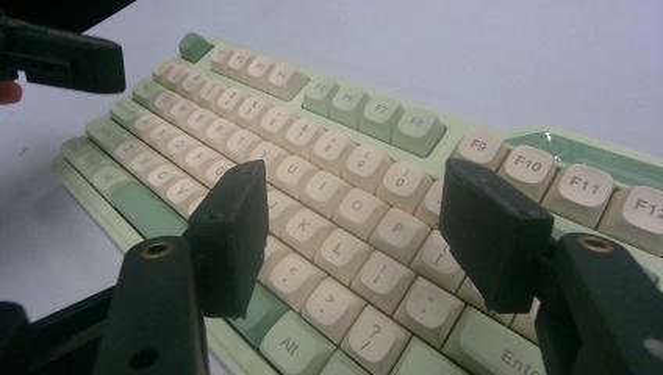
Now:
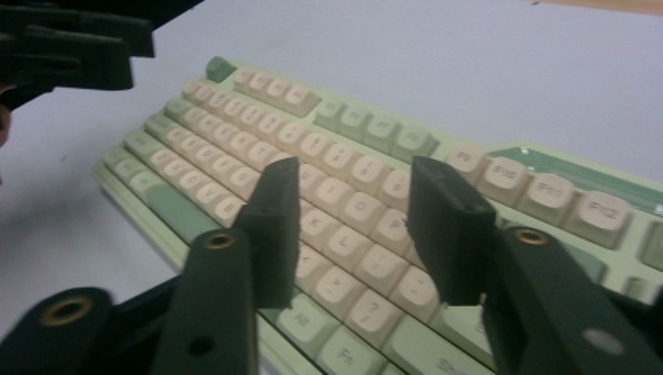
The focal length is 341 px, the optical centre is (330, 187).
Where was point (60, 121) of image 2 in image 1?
[20, 108]
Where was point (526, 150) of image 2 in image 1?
[551, 136]
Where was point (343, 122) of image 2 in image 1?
[335, 106]
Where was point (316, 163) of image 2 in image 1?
[304, 154]
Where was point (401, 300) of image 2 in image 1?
[408, 321]
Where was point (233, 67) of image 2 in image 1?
[210, 45]
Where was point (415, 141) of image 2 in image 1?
[419, 127]
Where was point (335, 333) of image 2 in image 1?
[330, 361]
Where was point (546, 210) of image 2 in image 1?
[580, 208]
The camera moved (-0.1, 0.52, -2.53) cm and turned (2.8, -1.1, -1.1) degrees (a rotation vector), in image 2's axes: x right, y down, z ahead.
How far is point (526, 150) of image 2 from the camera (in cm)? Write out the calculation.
Match in image 1: (551, 136)
Lens distortion: small
With the camera's turn undone = (551, 136) rotated by (-2.8, 1.1, 1.1) degrees = (560, 157)
Shift in x = 560 − 526 = 34 px
Pixels from centre = 560 − 330 = 230 px
Depth = (focal length × move right − pixels from centre × move ahead) / shift = (341 × (-0.1) − 230 × (-2.53)) / 34 = (-34.1 − (-581.9)) / 34 = 547.8 / 34 = 16.1 cm
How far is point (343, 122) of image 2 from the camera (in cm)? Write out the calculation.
Match in image 1: (335, 106)
Lens distortion: small
With the camera's turn undone = (335, 106) rotated by (-2.8, 1.1, 1.1) degrees = (343, 124)
Shift in y = 124 − 122 = 2 px, too small to triangulate
Depth ≈ 19.6 cm
